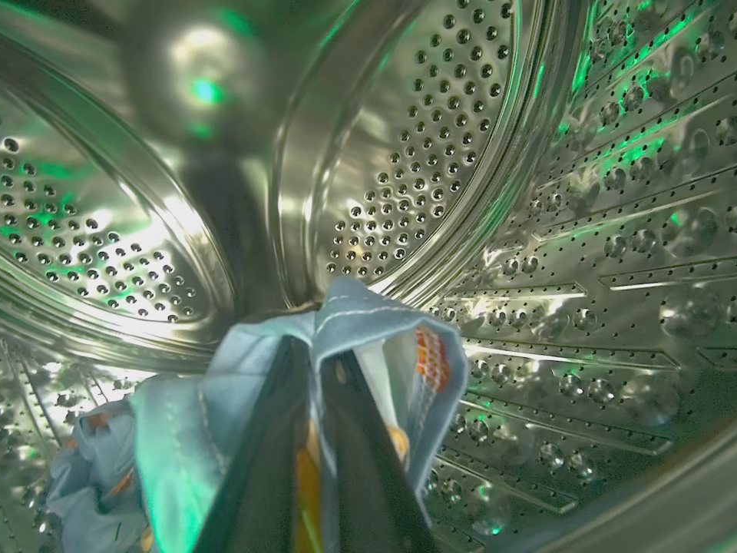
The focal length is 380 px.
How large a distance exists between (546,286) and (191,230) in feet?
0.847

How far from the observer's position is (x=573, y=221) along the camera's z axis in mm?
259

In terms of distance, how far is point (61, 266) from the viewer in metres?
0.266

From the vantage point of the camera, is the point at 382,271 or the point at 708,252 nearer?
the point at 708,252

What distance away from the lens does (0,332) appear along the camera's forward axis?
0.244 meters

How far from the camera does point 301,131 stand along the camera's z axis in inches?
10.11

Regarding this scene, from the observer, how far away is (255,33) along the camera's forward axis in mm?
208

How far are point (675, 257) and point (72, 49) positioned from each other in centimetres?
34.3

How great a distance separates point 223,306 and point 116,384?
0.102m

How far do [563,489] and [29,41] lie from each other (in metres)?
0.375

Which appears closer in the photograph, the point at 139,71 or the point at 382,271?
the point at 139,71

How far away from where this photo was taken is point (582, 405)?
8.56 inches

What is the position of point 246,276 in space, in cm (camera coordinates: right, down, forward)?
(-10.2, 0.0, 30.8)

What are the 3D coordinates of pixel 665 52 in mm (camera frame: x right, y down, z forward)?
(153, -116, 201)

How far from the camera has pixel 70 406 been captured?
0.247 meters

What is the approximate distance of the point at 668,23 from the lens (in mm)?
198

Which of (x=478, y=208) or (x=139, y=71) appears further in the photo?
(x=478, y=208)

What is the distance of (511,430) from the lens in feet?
0.783

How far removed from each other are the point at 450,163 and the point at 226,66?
178 millimetres

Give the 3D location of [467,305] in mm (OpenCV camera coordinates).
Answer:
(78, 23, 313)

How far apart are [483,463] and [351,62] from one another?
262mm
